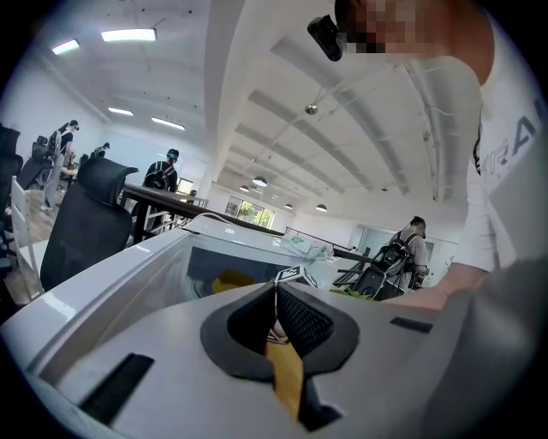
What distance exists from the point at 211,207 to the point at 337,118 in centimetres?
576.8

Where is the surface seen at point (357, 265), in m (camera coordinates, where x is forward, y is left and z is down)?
(4.065, -2.954, 1.610)

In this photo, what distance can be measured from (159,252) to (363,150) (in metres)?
4.37

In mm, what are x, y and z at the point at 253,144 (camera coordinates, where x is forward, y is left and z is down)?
(4539, 806, -2917)

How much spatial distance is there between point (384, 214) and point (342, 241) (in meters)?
2.25

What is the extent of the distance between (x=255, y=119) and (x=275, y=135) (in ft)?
2.80

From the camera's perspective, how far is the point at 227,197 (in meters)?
5.91

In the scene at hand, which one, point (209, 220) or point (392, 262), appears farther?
point (392, 262)

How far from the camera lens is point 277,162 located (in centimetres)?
536.3

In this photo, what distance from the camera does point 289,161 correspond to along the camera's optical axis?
498.9 cm

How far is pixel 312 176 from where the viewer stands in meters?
5.57

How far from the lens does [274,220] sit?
6.75 m

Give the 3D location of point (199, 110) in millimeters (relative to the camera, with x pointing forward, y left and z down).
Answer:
(3156, 2499, -3642)

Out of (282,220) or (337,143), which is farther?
(282,220)

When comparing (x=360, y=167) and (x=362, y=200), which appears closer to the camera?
(x=360, y=167)

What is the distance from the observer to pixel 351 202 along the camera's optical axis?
5.71 metres

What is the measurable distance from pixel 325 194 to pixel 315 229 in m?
2.07

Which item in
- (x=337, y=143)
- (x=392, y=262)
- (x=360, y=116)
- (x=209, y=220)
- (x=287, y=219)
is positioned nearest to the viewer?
(x=209, y=220)

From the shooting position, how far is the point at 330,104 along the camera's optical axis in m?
2.04

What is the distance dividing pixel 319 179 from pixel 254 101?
13.156 feet

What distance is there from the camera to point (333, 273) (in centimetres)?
38.7

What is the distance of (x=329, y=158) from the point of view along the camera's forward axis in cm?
406.3

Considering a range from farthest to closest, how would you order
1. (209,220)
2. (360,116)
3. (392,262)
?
(360,116)
(392,262)
(209,220)
